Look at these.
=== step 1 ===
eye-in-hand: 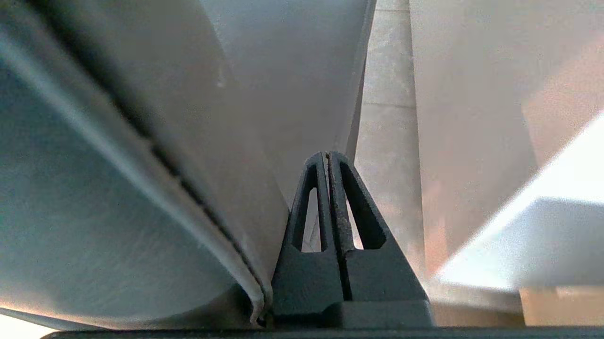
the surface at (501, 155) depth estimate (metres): 0.46
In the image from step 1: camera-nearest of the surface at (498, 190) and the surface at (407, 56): surface at (498, 190)
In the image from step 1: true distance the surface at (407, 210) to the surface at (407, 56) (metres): 0.60
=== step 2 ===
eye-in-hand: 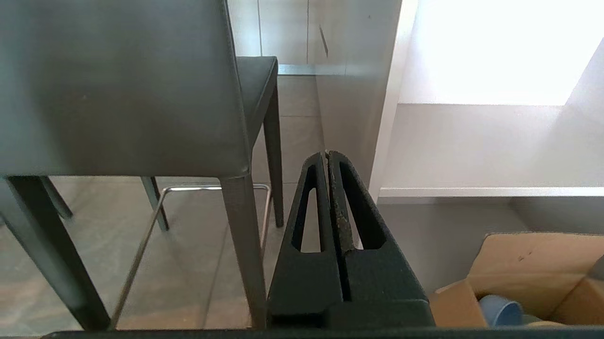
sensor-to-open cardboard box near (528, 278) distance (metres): 0.64
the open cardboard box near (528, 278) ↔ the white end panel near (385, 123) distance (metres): 0.52
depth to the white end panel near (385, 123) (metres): 0.40
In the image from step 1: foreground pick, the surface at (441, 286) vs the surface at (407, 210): surface at (441, 286)
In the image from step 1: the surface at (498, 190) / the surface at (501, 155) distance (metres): 0.06
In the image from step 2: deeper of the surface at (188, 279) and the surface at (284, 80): surface at (284, 80)
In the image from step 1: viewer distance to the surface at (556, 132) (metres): 0.35
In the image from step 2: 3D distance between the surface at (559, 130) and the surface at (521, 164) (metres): 0.21
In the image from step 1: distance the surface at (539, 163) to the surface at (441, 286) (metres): 0.40
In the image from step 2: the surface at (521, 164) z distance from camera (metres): 0.54
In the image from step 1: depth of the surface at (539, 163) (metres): 0.38
